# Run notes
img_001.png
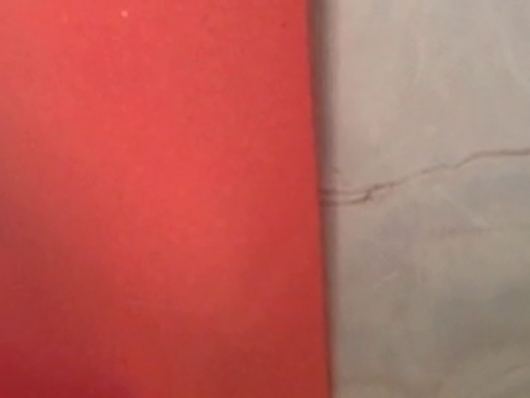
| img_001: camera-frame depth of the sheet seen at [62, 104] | 4 inches |
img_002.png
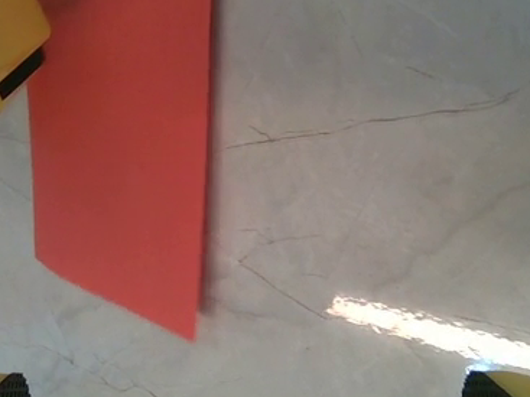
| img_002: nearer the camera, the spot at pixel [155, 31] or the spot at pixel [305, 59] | the spot at pixel [305, 59] |
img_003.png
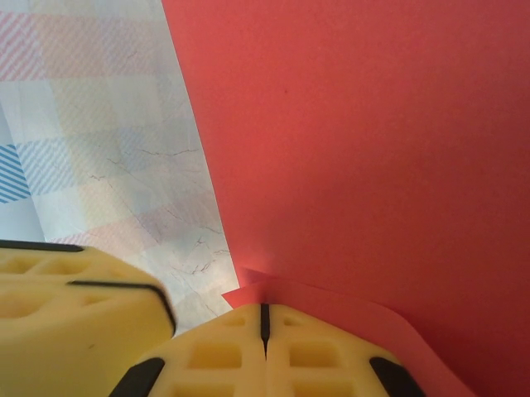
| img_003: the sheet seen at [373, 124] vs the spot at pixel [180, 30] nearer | the sheet seen at [373, 124] |
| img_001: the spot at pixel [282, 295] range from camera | 3 inches |
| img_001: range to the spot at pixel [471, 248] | 3 inches |
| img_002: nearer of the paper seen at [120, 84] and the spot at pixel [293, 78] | the spot at pixel [293, 78] |
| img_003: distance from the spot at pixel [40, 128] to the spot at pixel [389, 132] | 12 inches |
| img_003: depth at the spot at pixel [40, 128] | 11 inches |
